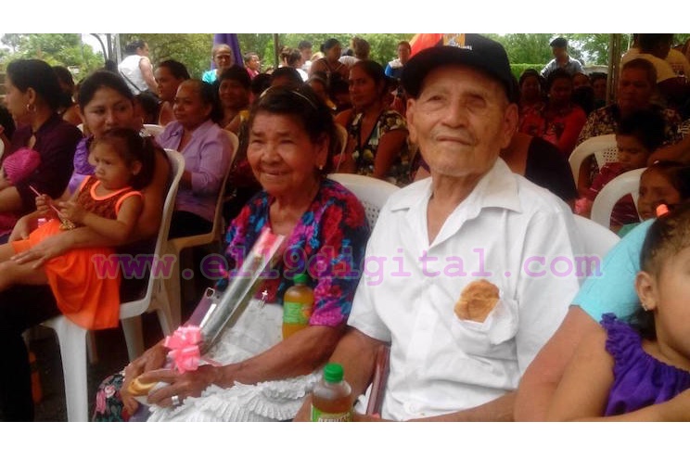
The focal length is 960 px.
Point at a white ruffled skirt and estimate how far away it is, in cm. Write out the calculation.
Pixel: (243, 395)
Edges: (150, 421), (282, 319)
Size in pixels = √((282 − 150)² + (421 − 319)²) = 167 px
Physical size ≈ 37.8 cm
Depth = focal length × physical size / size in pixels = 960 × 37.8 / 167 = 217.3 cm
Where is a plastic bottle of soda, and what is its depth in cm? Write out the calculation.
Pixel: (297, 306)
Edges: (287, 338), (304, 274)
Size in pixels = √((304 − 287)² + (338 − 274)²) = 66 px
Physical size ≈ 15.8 cm
Depth = focal length × physical size / size in pixels = 960 × 15.8 / 66 = 229.8 cm
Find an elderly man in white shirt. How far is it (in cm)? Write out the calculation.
Pixel: (459, 251)
Edges: (442, 418), (484, 37)
Size in pixels = √((484 − 442)² + (418 − 37)²) = 383 px
Physical size ≈ 81.7 cm
Depth = focal length × physical size / size in pixels = 960 × 81.7 / 383 = 204.8 cm
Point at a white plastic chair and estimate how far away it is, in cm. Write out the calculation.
Pixel: (126, 316)
Edges: (67, 418), (184, 159)
Size in pixels = √((184 − 67)² + (418 − 159)²) = 284 px
Physical size ≈ 74.3 cm
Depth = focal length × physical size / size in pixels = 960 × 74.3 / 284 = 251.2 cm
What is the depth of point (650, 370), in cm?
181.6
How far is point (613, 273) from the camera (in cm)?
190.6
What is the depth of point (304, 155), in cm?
229.8
